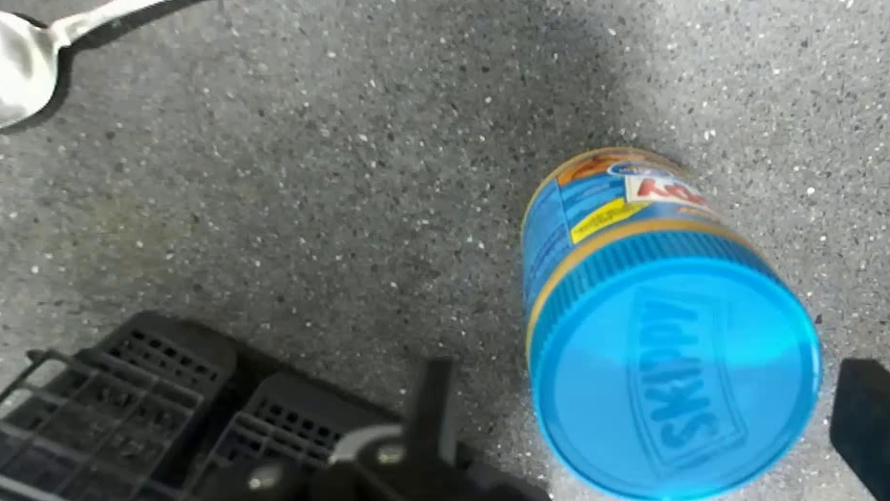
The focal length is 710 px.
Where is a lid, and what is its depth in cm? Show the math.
Location: (673, 351)
Endpoints: (531, 367), (820, 367)
Size in the image = 820 − 531 = 289 px
Physical size ≈ 7.0 cm
Distance = focal length × physical size / size in the image = 710 × 7.0 / 289 = 17.2 cm
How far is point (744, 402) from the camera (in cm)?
17.4
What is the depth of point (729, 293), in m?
0.16
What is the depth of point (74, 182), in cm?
27.8
